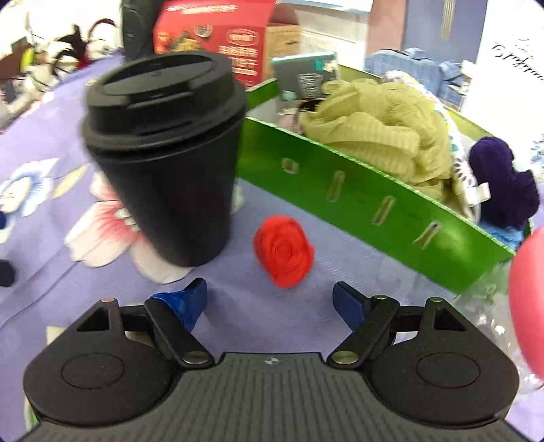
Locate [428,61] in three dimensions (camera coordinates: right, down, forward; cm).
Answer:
(23.0, -23.6, 26.6)

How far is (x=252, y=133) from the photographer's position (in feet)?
0.605

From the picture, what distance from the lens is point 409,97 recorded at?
0.482 ft

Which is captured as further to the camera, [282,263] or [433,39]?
[433,39]

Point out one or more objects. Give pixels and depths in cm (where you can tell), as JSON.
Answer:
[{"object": "pink cap", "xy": [527, 299]}, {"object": "black lidded cup", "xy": [163, 153], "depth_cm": 8.8}, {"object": "olive cloth", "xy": [377, 129], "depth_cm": 13.1}, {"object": "small red fabric rose", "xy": [284, 255], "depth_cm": 14.9}, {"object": "green box", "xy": [357, 193], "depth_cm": 16.5}]

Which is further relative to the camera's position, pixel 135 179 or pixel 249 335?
pixel 249 335

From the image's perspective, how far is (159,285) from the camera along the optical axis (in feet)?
0.514

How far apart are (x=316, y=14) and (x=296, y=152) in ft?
1.096

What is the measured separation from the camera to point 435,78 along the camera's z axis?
276 mm

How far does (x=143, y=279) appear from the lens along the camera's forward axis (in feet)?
0.513

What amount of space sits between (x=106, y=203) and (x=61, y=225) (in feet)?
0.168

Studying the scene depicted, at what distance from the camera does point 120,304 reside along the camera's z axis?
141mm

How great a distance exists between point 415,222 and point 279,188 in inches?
4.38

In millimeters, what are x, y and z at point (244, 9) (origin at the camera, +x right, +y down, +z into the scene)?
(-39, -300, 263)

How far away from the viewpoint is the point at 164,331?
0.066 m

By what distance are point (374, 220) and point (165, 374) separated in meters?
0.162

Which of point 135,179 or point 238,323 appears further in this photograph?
point 238,323

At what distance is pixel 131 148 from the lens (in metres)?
0.081
